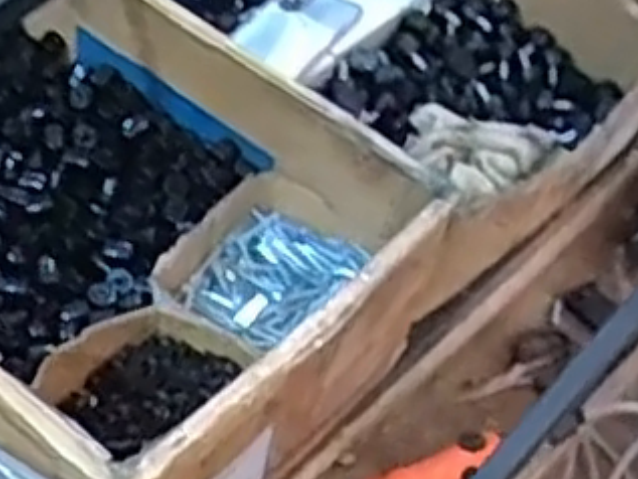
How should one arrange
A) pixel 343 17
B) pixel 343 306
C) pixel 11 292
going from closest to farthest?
pixel 343 306 < pixel 11 292 < pixel 343 17

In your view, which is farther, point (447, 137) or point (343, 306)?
point (447, 137)

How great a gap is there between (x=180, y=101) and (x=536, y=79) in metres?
0.335

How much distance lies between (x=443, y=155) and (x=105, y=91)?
28.6 centimetres

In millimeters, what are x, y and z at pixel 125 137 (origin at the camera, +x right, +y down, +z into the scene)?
(-158, -83, 1018)

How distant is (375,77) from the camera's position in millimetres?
1120

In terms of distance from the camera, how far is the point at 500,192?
0.956 metres

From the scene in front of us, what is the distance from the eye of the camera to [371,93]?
109.8 centimetres

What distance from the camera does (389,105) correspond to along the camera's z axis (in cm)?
110.4

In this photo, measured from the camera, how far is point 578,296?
109.4cm

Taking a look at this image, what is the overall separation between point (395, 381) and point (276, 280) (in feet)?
0.443

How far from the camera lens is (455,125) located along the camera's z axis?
0.999 meters

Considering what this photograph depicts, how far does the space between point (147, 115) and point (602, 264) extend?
43.1 centimetres

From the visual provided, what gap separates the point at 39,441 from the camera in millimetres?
709

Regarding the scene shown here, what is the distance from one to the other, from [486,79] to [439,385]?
0.990 ft

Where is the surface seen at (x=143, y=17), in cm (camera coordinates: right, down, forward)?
(-13.8, -17.6, 98.7)

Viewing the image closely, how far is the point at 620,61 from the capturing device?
1.136m

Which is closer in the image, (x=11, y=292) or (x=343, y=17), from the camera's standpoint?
(x=11, y=292)

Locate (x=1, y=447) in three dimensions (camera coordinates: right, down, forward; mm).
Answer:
(-187, 123, 720)

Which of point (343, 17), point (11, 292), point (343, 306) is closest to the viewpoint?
point (343, 306)

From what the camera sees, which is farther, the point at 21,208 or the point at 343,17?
the point at 343,17

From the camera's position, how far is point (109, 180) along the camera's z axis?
99.7cm

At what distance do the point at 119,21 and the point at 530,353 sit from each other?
0.441 meters
